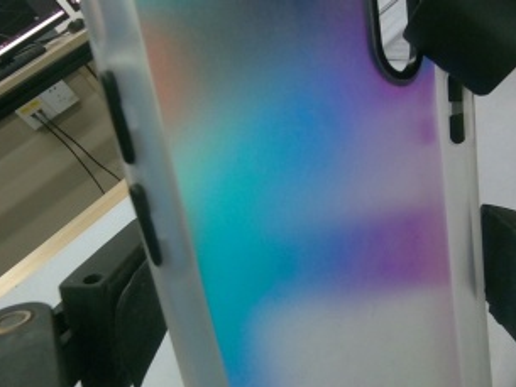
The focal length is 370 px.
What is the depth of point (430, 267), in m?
0.08
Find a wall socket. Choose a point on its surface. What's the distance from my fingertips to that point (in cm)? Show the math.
Where the fingertips would meet: at (324, 227), depth ≈ 11.4 cm
Wall socket: at (56, 98), depth ≈ 117.1 cm
Ahead = object depth - fingertip depth = 117.1 - 11.4 = 105.7 cm
Right of the fingertips ≈ -77.0 cm
Down from the fingertips ≈ -34.4 cm
Total distance = sqrt(ahead^2 + right^2 + down^2) = sqrt(105.7^2 + (-77.0)^2 + (-34.4)^2) = 135.2 cm
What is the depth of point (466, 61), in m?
0.07
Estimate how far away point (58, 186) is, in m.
1.25
